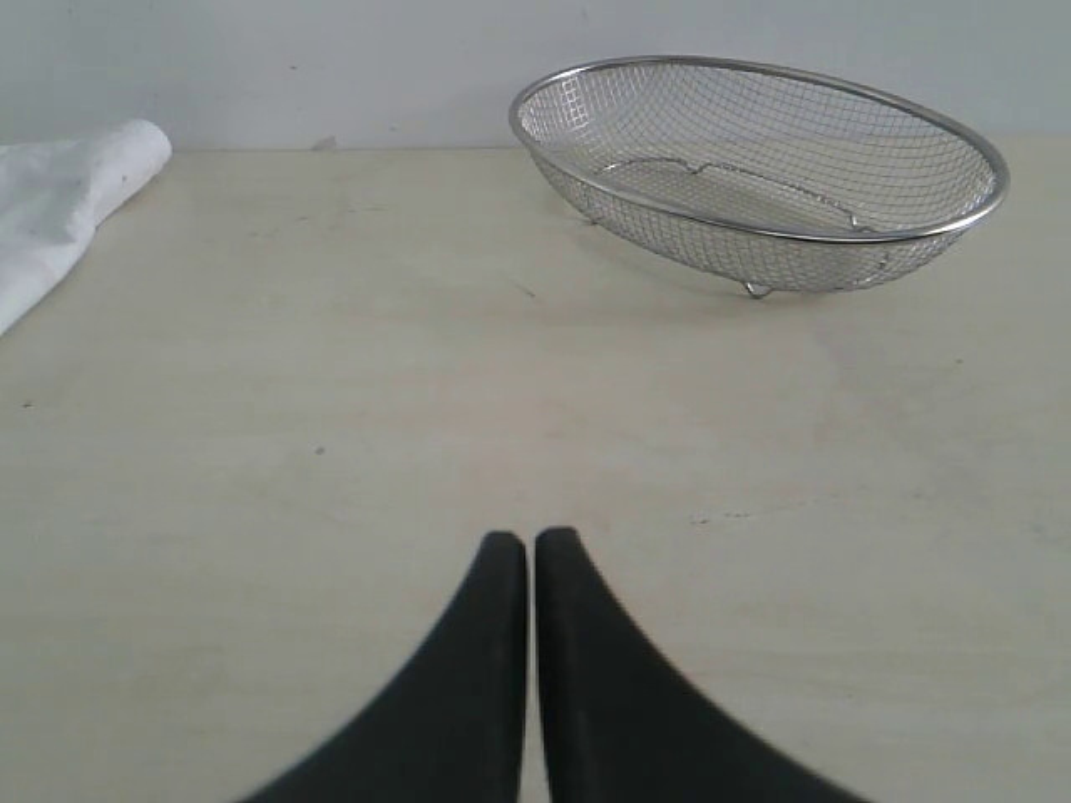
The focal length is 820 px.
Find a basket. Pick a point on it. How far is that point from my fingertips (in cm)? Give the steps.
Where the fingertips would meet: pixel (529, 584), depth: about 12.0 cm
Basket: pixel (767, 176), depth: about 61.7 cm
Forward = object depth - fingertip depth = 61.7 - 12.0 = 49.7 cm
Right of the fingertips: about 17.5 cm
Down from the fingertips: about -17.3 cm
Straight-line distance = sqrt(forward^2 + right^2 + down^2) = sqrt(49.7^2 + 17.5^2 + (-17.3)^2) = 55.5 cm
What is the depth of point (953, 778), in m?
0.260
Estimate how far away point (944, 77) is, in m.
0.637
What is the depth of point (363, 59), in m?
0.637
